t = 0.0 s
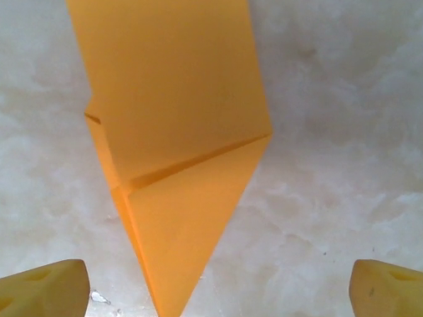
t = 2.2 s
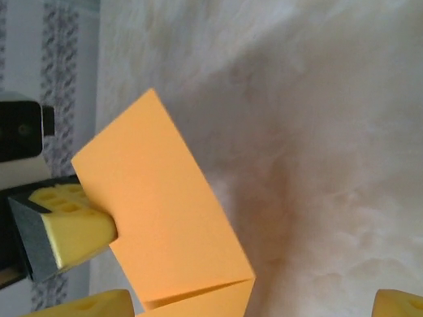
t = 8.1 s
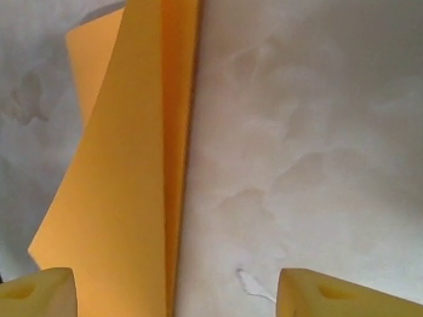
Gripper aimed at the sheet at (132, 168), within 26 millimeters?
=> yep
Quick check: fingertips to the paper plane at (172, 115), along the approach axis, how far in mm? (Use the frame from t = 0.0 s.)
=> 94 millimeters
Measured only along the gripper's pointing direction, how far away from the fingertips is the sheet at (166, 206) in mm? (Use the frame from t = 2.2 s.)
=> 73 millimeters
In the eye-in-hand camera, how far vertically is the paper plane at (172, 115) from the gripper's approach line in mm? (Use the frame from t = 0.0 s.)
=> up 15 millimeters
